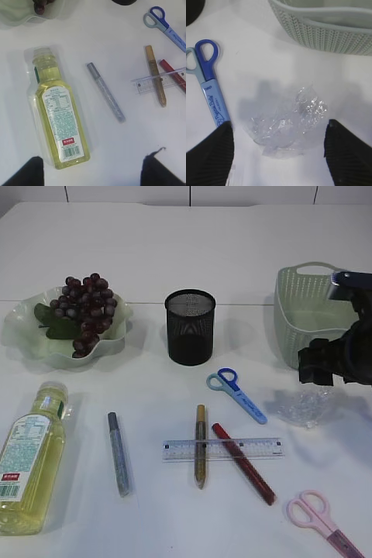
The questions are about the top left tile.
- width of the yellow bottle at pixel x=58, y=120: 2.3 inches.
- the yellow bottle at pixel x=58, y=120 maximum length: 7.9 inches.
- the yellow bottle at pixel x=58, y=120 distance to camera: 14.7 inches.
